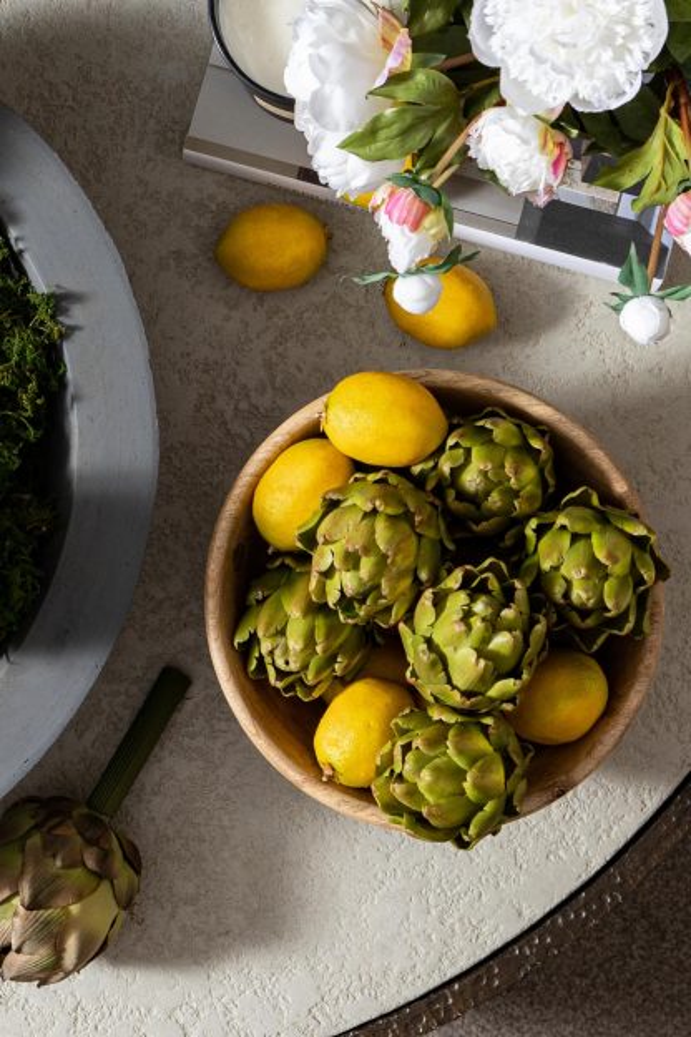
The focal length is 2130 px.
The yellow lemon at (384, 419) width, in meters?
0.06 m
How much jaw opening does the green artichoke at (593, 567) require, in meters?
0.09 m
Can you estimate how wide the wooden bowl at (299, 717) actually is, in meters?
0.29 m
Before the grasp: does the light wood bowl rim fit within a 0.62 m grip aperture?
yes
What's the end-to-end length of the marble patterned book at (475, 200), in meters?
0.33 m
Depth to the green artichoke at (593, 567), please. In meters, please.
1.26 m
